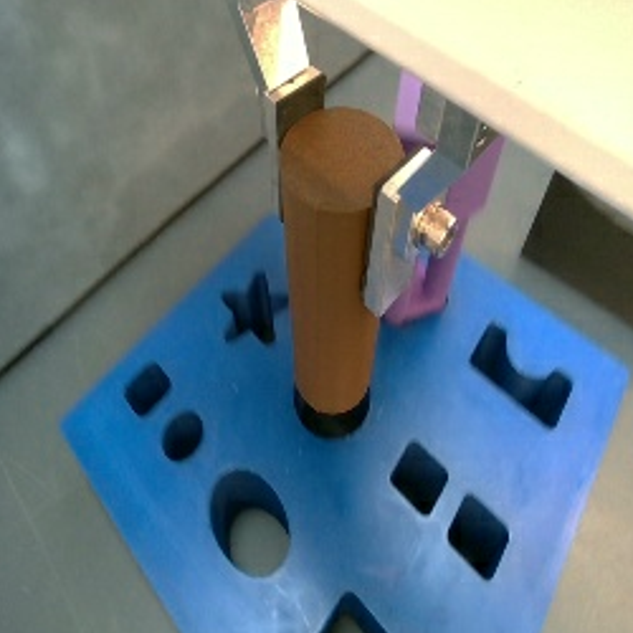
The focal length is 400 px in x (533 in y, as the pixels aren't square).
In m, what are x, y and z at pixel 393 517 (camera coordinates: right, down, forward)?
(0.037, 0.072, 0.189)

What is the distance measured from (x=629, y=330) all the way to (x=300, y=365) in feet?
0.880

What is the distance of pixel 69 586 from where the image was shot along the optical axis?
223 mm

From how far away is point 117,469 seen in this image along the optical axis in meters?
0.202

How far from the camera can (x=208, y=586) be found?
0.177m

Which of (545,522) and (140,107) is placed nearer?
(545,522)

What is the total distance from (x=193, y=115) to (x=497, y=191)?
287 mm

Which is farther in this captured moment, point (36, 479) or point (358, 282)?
point (36, 479)

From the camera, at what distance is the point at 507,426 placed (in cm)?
20.9

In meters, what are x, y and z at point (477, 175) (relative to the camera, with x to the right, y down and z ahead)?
(0.071, -0.047, 0.176)

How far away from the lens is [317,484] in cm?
19.7

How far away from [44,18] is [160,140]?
10.2cm

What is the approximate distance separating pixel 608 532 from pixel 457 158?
227 millimetres

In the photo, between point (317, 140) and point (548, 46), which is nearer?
point (548, 46)

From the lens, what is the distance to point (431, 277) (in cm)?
22.8

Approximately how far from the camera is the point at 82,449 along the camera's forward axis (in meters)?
0.208

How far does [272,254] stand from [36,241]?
188 mm

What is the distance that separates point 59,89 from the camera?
1.005ft

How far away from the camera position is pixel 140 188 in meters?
0.341

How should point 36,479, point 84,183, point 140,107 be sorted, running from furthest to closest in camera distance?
point 140,107, point 84,183, point 36,479

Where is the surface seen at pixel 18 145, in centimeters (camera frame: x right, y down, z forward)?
(-22.3, -9.6, 29.3)

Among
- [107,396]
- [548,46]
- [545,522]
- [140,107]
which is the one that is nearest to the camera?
[548,46]

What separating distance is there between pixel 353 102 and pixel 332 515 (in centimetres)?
35.9
